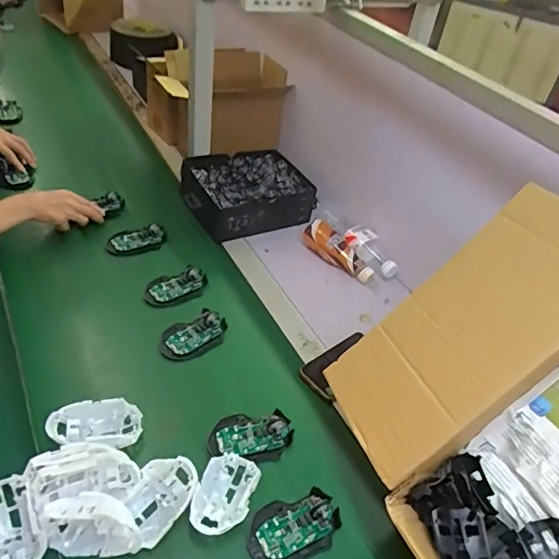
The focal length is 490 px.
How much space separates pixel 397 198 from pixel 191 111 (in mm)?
642

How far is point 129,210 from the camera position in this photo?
1027 millimetres

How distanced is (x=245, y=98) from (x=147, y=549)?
0.882 metres

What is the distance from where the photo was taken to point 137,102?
55.59 inches

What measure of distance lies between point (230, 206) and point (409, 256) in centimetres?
63.7

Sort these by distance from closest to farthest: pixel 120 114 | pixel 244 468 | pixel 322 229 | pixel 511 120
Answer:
pixel 244 468 < pixel 511 120 < pixel 322 229 < pixel 120 114

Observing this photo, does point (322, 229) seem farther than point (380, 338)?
Yes

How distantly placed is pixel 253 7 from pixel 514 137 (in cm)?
71.5

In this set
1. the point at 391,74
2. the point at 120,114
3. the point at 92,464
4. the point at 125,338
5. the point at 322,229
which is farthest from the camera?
the point at 120,114

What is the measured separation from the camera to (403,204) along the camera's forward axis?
138.5 centimetres

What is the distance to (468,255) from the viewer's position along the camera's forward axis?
579mm

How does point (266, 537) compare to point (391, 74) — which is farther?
point (391, 74)

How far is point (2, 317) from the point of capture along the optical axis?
77.6cm

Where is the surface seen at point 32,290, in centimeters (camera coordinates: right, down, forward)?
(-41.1, 1.9, 82.7)

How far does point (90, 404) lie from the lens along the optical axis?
2.144 ft

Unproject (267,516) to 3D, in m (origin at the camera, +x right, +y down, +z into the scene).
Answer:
(-0.014, 0.290, 0.600)

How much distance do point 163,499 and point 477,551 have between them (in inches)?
13.78

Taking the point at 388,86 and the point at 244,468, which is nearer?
the point at 244,468

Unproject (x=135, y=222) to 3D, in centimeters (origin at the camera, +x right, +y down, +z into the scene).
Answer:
(-28.7, -11.4, 99.4)

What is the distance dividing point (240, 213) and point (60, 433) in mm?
513

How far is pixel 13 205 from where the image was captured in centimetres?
87.0

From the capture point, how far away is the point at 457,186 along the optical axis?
4.220ft

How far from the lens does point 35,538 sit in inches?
20.97
